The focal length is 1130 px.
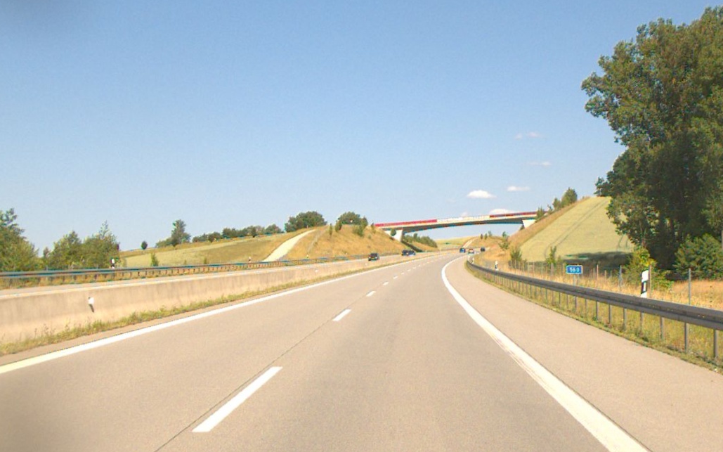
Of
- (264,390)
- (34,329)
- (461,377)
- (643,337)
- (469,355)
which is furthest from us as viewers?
(643,337)

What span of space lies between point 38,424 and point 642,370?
856 centimetres

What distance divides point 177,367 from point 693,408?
7.47 m

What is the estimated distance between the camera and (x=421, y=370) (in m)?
15.7

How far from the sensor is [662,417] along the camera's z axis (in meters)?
11.0

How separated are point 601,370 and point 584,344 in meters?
4.67

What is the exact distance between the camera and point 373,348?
19.3 m

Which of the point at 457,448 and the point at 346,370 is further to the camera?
the point at 346,370

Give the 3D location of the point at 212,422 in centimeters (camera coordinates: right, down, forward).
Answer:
(-139, 175, 1070)

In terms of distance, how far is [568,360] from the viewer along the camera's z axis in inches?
677

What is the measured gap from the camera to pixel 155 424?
1053 cm

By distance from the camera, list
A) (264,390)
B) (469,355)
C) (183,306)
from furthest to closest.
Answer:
(183,306) > (469,355) > (264,390)

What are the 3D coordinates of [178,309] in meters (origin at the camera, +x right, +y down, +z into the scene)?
(-4.94, 2.15, 31.01)

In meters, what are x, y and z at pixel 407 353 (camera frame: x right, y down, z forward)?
(0.75, 1.98, 18.45)

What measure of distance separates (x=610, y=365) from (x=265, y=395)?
19.5 feet

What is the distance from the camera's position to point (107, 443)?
9.52m

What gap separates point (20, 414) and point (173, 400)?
1.70m

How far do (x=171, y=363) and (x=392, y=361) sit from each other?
323 cm

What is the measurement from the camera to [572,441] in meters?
9.51

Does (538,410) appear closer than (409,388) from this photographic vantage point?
Yes

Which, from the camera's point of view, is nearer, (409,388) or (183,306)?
(409,388)

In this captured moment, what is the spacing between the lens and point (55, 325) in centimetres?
2135

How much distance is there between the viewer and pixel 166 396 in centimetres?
1271
